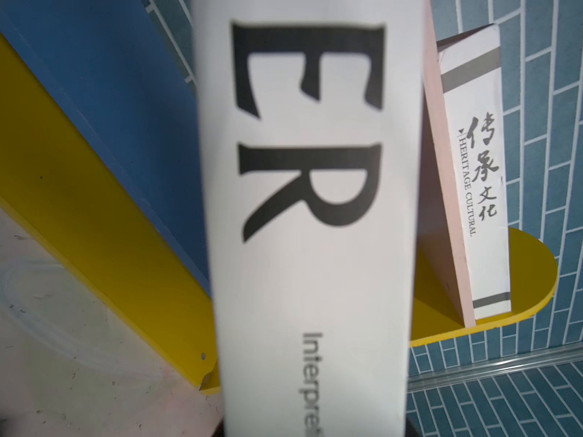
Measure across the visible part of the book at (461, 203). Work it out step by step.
True span ≈ 27.5 cm
Opposite edges: (454, 36), (467, 326)
Span in pixels = √((467 − 454)² + (326 − 36)²) = 290 px
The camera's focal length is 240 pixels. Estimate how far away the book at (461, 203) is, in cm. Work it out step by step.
Depth = focal length × true span ÷ span in pixels = 240 × 27.5 ÷ 290 = 22.8 cm
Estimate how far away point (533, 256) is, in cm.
33.5
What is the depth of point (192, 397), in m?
0.378
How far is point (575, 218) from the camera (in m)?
0.515
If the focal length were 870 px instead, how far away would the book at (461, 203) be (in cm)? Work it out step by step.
Depth = focal length × true span ÷ span in pixels = 870 × 27.5 ÷ 290 = 82.5 cm
